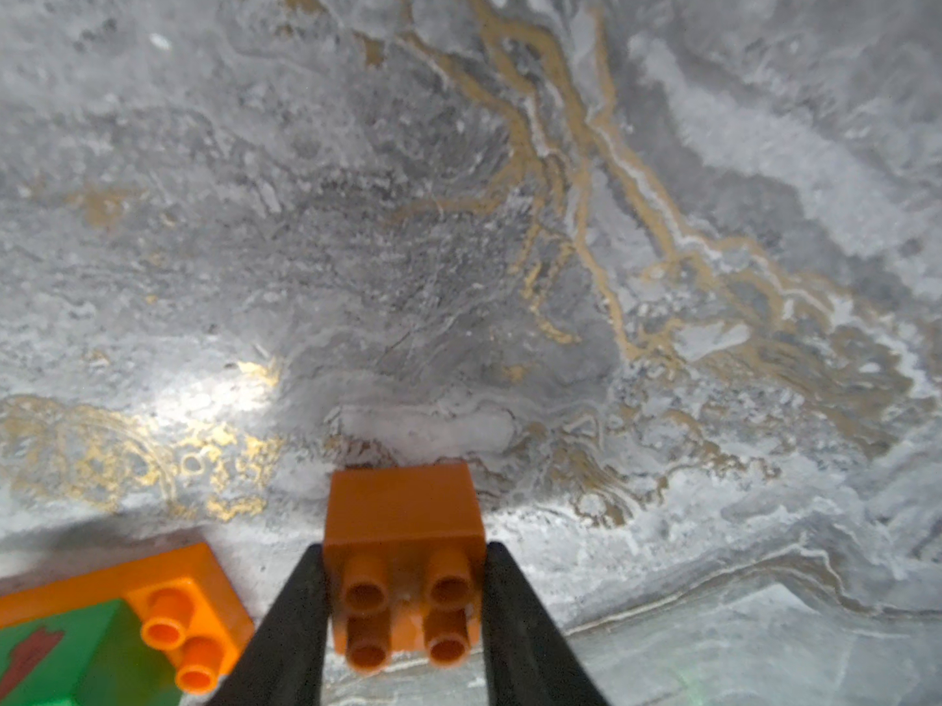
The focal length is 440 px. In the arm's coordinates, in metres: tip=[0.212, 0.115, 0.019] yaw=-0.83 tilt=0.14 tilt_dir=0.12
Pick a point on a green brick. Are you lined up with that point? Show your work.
Green brick: pixel (93, 671)
Spot straight below the gripper: (413, 570)
Gap right in the picture ~ -0.063 m
Gap up in the picture ~ -0.010 m
Picture right, in the arm's axes = (cos(yaw), sin(yaw)) = (cos(-0.83), sin(-0.83)) = (0.675, -0.738)
Picture up, in the arm's axes = (-sin(yaw), cos(yaw)) = (0.738, 0.675)
Move = gap right * picture right + gap up * picture up = -0.063 * (0.675, -0.738) + (-0.010) * (0.738, 0.675) = (-0.050, 0.040) m
Target = tip + move = (0.212, 0.115) + (-0.050, 0.040) = (0.162, 0.155) m
Length of the move = sqrt((-0.050)**2 + 0.040**2) = 0.064 m
Lined up (within 0.02 m)? 0.064 >= 0.02, so no
